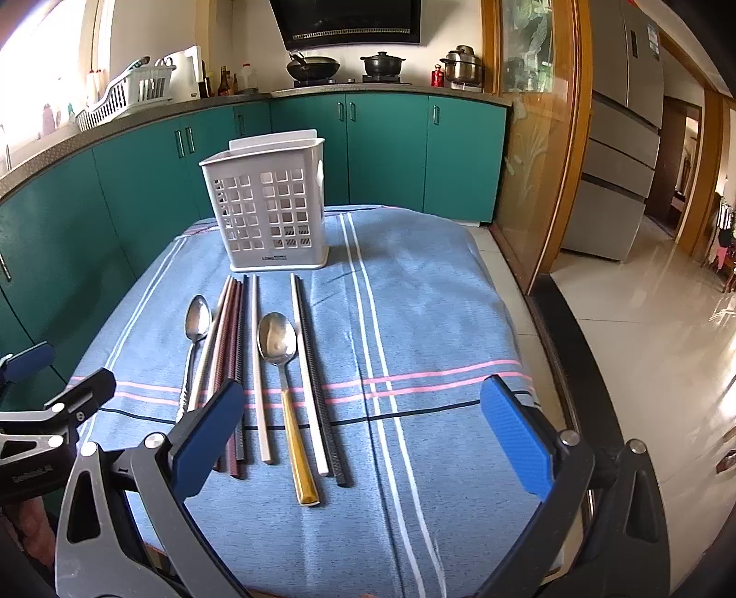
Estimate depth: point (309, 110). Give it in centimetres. 122.1 centimetres, roughly.
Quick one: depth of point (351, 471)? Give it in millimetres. Its depth is about 171 millimetres.
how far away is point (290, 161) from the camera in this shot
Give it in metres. 0.267 metres or so.
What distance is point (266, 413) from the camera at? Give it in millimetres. 206 millimetres or so.
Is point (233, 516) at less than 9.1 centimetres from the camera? no
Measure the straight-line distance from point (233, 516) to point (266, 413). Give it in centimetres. Around 9.1 centimetres.
